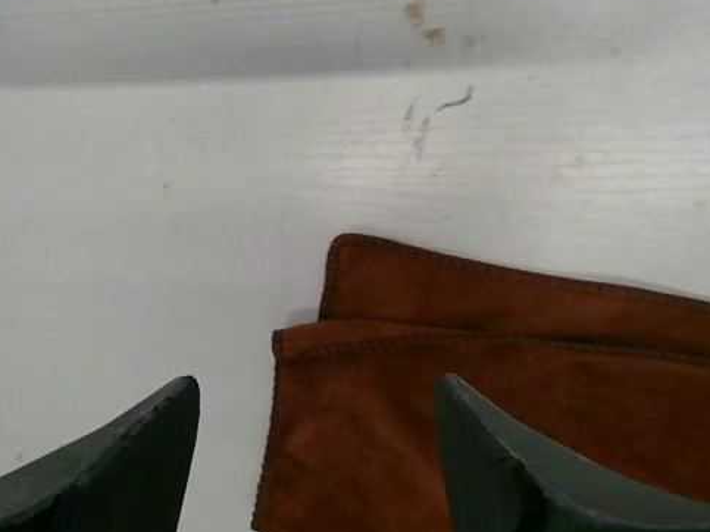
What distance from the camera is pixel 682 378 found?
0.223 m

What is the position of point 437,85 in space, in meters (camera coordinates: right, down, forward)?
(0.034, -0.075, 0.241)

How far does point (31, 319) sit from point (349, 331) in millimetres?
181

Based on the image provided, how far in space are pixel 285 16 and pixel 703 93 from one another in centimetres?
17.1

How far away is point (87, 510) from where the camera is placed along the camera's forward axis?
80 mm

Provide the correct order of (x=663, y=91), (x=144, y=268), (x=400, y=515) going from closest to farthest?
(x=663, y=91)
(x=400, y=515)
(x=144, y=268)

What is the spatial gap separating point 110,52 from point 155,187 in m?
0.069

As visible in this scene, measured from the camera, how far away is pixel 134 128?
0.917ft

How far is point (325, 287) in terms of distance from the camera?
259 millimetres

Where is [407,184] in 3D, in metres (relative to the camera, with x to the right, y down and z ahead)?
(0.023, -0.035, 0.248)

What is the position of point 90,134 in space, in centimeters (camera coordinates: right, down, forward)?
(-13.2, -6.6, 28.6)

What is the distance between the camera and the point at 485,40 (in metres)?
0.234

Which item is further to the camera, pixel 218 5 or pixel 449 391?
pixel 218 5

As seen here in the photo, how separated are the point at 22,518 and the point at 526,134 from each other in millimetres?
217

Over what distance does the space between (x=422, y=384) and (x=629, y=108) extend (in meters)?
0.138

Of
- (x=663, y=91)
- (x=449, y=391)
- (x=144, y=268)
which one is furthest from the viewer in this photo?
(x=144, y=268)

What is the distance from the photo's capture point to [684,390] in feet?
0.733

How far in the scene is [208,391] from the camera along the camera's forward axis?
0.930 feet

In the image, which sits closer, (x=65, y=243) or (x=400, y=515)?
(x=400, y=515)

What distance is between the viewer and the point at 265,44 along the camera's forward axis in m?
0.258

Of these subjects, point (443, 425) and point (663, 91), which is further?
point (663, 91)

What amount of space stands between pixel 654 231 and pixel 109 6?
265 millimetres

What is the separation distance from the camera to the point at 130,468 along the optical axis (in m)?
0.096
